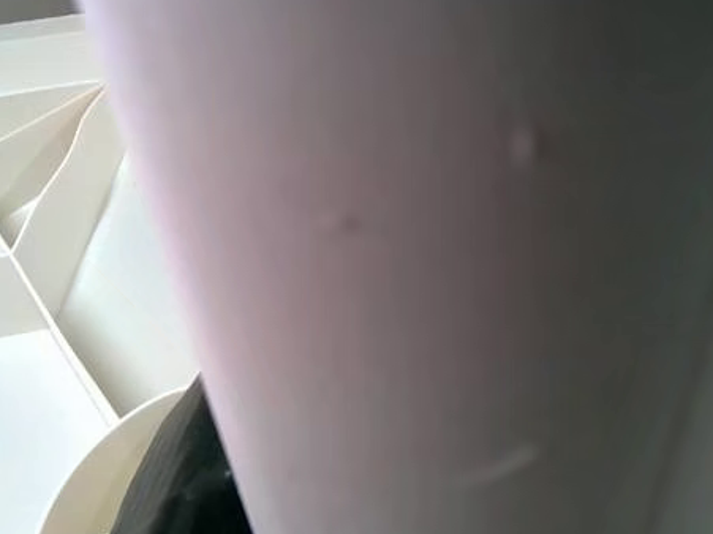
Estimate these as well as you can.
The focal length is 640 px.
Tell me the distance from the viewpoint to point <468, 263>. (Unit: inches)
1.9

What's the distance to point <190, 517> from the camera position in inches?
2.4

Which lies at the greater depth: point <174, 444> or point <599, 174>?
point <174, 444>

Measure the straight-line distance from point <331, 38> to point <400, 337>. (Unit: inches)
0.9

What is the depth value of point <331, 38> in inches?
1.6

